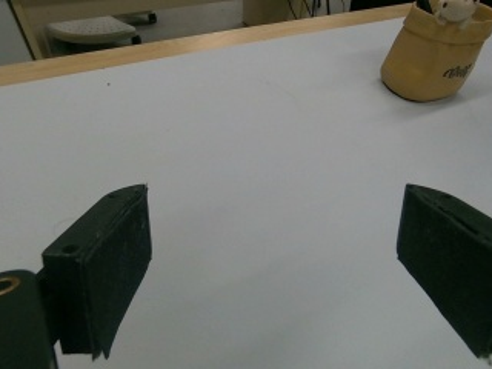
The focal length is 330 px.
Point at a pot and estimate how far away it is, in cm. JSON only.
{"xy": [438, 53], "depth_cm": 29.9}
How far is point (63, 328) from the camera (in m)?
0.066
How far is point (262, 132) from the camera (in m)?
0.292
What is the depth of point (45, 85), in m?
0.336
